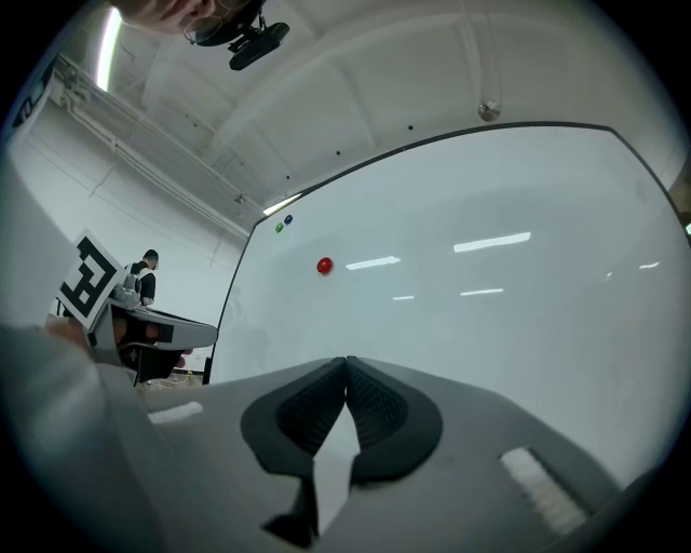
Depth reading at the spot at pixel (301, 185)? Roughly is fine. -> 103 inches.
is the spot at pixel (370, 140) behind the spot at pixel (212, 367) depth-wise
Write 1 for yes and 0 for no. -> 1
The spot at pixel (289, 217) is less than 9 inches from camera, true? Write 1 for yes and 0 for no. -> 0
